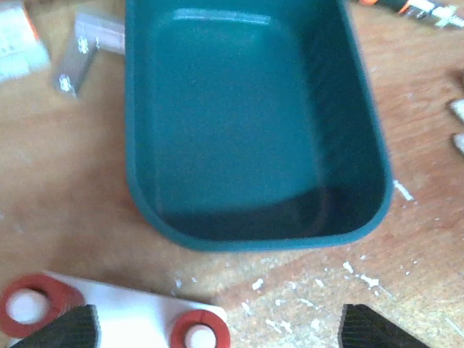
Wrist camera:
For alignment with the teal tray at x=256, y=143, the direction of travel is right.
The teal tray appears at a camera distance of 27.1 centimetres.
